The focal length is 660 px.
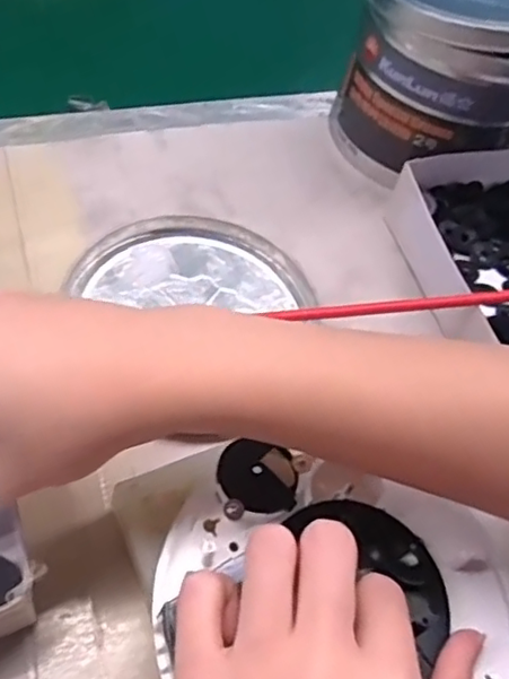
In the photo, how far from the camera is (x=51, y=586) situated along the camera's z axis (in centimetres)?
25.2

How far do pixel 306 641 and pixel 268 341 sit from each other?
0.271 feet

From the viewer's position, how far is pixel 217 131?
432 mm

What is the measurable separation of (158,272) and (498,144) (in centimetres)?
23.1

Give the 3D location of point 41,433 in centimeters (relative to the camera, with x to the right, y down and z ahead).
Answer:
(-6.3, 2.7, 19.4)

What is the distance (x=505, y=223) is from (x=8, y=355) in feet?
1.064

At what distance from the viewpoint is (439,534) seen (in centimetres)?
24.9

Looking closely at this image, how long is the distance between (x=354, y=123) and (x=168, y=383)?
289 millimetres

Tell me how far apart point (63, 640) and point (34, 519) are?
1.86 inches

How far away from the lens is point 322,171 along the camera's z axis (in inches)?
16.86

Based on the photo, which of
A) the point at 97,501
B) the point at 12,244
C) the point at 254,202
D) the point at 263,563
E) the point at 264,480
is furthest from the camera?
the point at 254,202

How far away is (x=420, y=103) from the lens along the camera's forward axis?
37.4cm

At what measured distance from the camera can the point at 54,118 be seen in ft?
1.360

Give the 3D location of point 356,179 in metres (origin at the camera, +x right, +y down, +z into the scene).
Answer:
(0.065, -0.104, 0.423)

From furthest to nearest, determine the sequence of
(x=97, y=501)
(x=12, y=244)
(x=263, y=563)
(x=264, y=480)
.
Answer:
(x=12, y=244) > (x=97, y=501) > (x=264, y=480) > (x=263, y=563)

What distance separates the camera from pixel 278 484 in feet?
0.800

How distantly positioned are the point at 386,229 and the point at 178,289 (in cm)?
13.7

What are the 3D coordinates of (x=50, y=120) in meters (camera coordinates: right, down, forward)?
(-0.132, -0.142, 0.415)

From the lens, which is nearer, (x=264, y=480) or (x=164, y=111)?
(x=264, y=480)

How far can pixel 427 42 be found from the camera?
35.5cm

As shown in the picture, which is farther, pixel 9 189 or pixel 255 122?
pixel 255 122

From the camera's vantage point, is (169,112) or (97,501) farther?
(169,112)

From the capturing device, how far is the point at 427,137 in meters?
0.389
